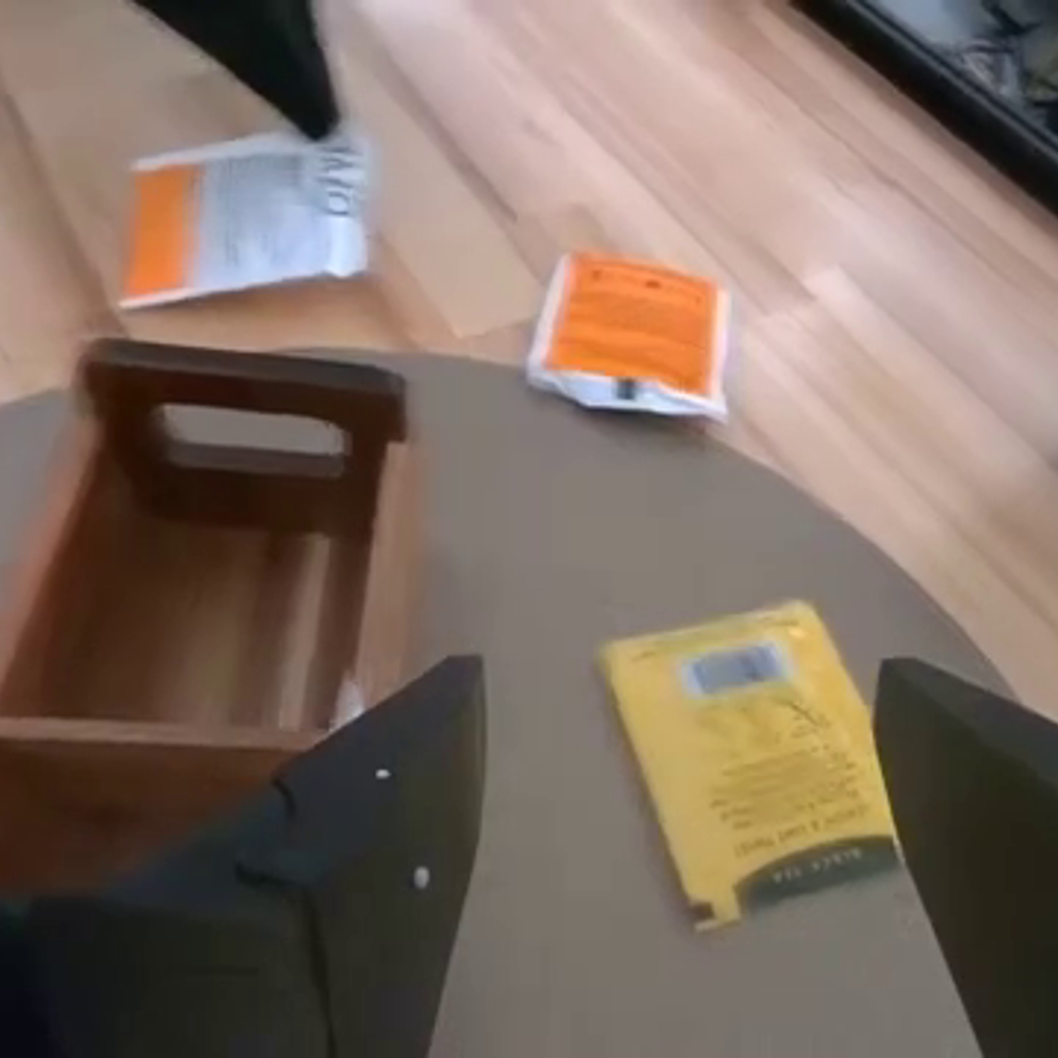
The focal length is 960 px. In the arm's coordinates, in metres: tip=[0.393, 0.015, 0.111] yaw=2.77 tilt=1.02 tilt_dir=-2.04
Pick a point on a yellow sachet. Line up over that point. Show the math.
Yellow sachet: at (756, 756)
Going straight down, the gripper lands at: (565, 963)
Offset right in the picture ≈ 0.047 m
Offset up in the picture ≈ 0.048 m
Picture right, in the arm's axes = (cos(yaw), sin(yaw)) = (cos(2.77), sin(2.77)) = (-0.932, 0.363)
Picture up, in the arm's axes = (-sin(yaw), cos(yaw)) = (-0.363, -0.932)
Move = offset right · picture right + offset up · picture up = 0.047 · (-0.932, 0.363) + 0.048 · (-0.363, -0.932) = (-0.061, -0.028) m
New position = tip + move = (0.393, 0.015) + (-0.061, -0.028) = (0.332, -0.013) m
Distance to move = √((-0.061)² + (-0.028)²) = 0.067 m
Lined up before the move (within 0.02 m)? 0.067 ≥ 0.02, so no
